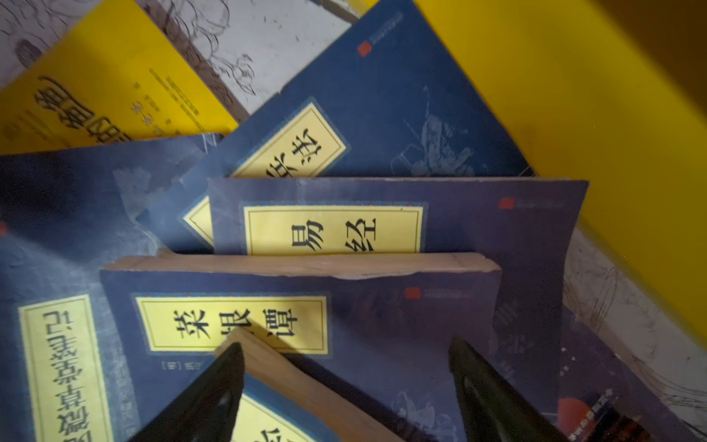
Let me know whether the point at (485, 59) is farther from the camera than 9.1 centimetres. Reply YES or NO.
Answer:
YES
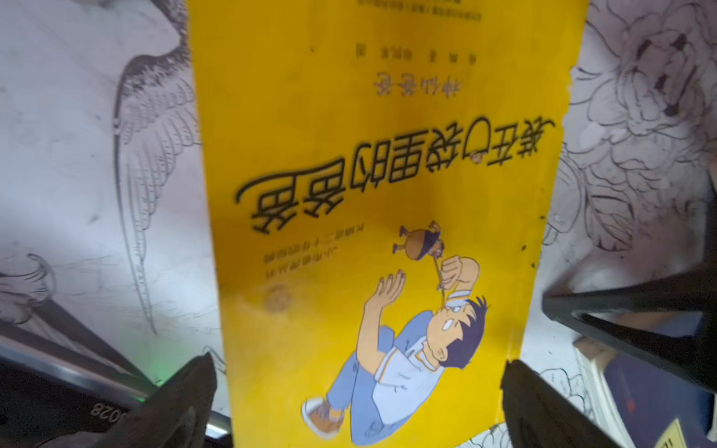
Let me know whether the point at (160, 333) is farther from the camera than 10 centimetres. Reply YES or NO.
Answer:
YES
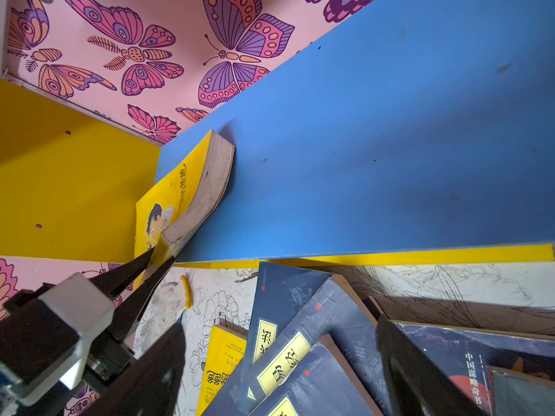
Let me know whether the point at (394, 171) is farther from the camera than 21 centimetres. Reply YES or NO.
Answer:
NO
